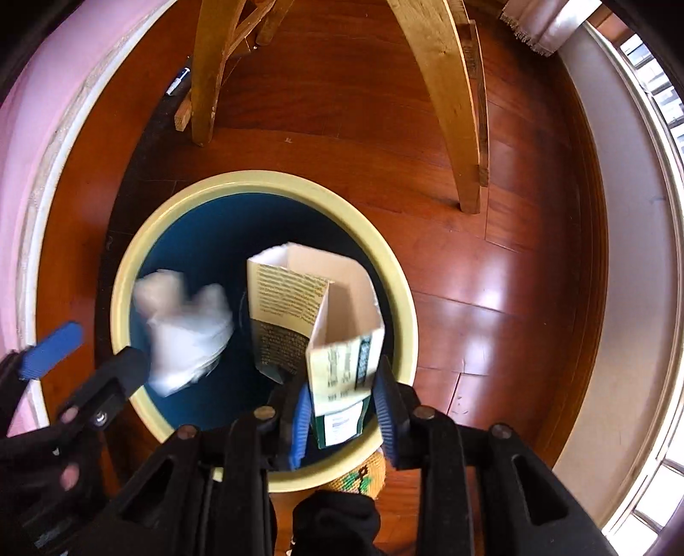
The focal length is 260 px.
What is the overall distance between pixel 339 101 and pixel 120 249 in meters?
0.534

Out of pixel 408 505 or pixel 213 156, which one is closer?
pixel 213 156

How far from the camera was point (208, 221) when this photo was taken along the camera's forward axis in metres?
0.199

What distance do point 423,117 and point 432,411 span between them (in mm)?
530

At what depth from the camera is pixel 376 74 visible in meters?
0.405

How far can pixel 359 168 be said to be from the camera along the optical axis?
0.411m

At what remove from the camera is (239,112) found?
1.293ft

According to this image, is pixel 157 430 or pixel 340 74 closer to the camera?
pixel 157 430

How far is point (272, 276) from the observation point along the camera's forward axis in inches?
4.60

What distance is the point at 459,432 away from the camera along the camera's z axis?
0.063 meters

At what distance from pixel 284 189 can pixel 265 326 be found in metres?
0.096

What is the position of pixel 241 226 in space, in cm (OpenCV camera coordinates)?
(-9.5, -6.4, 22.6)

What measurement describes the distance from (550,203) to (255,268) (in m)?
0.630

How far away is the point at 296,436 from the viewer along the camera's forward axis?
7.0cm

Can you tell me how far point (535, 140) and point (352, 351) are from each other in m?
0.697

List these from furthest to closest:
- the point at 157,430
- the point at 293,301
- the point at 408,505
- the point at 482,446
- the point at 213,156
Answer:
the point at 408,505 > the point at 213,156 > the point at 157,430 > the point at 293,301 > the point at 482,446

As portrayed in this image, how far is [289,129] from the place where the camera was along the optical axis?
1.319 feet

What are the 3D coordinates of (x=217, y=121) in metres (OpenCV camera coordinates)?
(-0.249, -0.344, 0.392)

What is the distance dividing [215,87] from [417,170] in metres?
0.351

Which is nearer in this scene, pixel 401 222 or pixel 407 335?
pixel 407 335

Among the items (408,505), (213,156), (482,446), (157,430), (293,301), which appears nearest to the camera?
(482,446)

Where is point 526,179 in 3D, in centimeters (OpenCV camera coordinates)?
(39.9, -25.1, 42.5)

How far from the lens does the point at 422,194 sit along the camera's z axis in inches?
16.41
